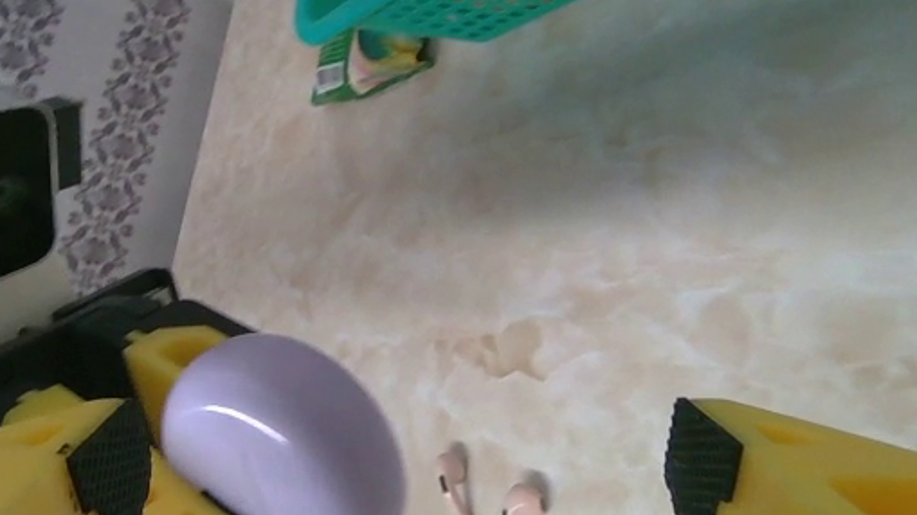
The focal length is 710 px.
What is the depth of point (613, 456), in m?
0.278
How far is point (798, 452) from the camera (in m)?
0.073
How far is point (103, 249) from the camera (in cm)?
77.1
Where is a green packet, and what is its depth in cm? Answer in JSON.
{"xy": [363, 62], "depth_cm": 48.5}
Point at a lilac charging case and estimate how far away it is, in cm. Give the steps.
Location: (271, 429)
Edges: (234, 512), (363, 389)
Size in pixels = √((363 - 234)² + (512 - 389)²) = 178 px
Physical size ≈ 3.1 cm
Distance = focal length × physical size / size in pixels = 710 × 3.1 / 178 = 12.4 cm
